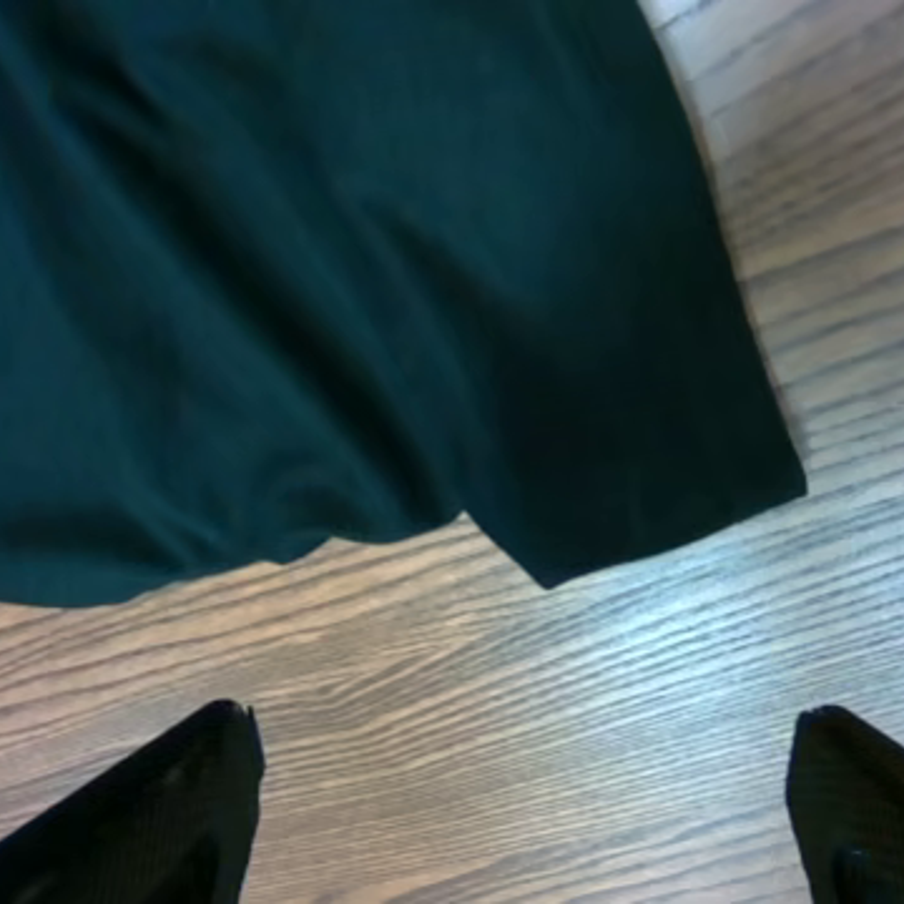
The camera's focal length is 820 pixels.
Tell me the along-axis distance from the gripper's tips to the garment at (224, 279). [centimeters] 13.4
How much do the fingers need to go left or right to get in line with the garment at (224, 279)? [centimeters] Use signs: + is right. -7.7
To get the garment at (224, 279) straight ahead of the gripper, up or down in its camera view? up
